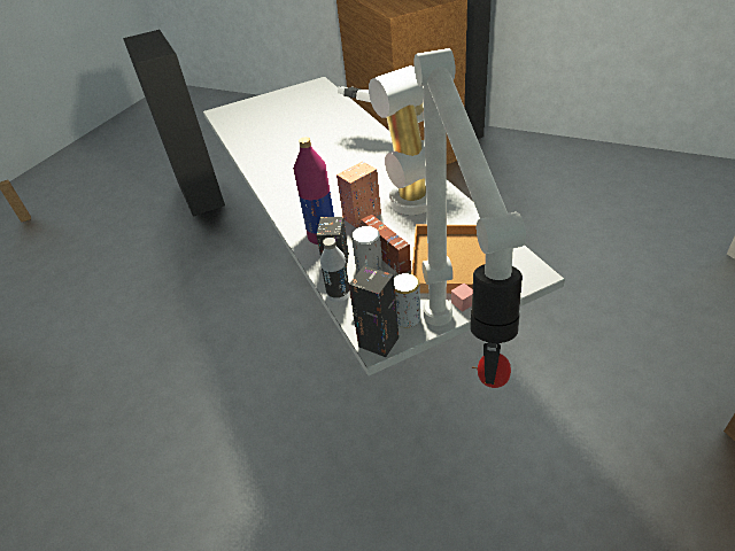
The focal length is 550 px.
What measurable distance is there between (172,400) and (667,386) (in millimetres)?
1986

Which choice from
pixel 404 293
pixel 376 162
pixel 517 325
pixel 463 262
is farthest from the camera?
pixel 376 162

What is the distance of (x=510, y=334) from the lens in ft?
2.89

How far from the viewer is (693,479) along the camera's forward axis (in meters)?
1.87

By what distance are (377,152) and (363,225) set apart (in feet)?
1.71

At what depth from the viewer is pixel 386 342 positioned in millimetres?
1243

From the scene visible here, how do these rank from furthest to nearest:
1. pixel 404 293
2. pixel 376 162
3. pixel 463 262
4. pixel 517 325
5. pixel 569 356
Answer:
pixel 569 356 > pixel 376 162 > pixel 463 262 > pixel 404 293 > pixel 517 325

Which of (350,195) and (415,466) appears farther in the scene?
(415,466)

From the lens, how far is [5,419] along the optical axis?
91.51 inches

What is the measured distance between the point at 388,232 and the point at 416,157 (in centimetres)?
25.3

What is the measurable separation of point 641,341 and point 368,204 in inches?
56.07

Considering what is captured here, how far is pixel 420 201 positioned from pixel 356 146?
46.7cm

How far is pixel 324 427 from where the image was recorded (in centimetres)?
215.4

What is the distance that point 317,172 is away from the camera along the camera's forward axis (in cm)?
144.1

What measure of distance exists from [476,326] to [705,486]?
4.895 feet

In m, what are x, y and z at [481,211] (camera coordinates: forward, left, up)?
(0.830, -0.171, 0.095)

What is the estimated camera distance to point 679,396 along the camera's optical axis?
211.0 cm

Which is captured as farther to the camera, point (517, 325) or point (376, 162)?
point (376, 162)

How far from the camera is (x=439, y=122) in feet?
3.24

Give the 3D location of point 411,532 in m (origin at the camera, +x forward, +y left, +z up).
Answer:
(1.831, -0.146, -0.847)

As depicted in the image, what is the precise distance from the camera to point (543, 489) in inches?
74.59

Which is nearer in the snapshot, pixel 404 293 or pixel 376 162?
pixel 404 293

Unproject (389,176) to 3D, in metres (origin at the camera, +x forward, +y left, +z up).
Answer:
(1.635, -0.066, 0.293)
